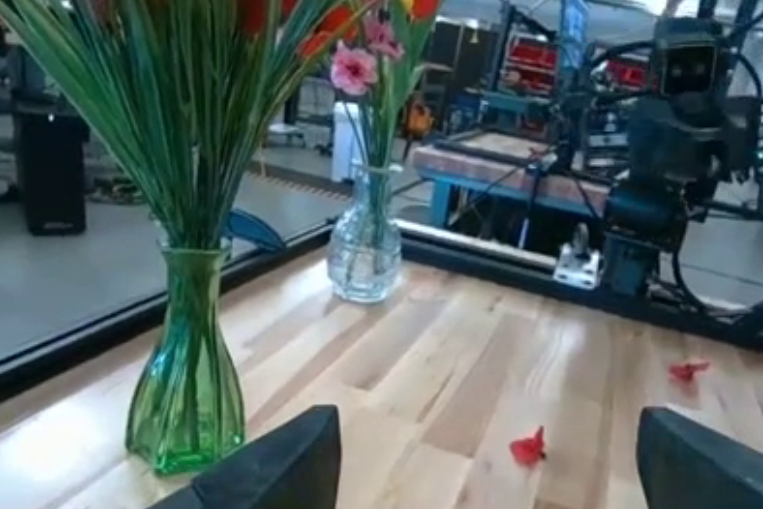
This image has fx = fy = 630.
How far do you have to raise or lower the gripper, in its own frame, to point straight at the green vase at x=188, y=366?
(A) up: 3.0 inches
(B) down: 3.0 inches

B

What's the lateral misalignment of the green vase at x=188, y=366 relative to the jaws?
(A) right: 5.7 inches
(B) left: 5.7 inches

B

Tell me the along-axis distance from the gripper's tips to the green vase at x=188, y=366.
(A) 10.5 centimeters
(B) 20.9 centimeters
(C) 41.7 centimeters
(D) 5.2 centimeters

B

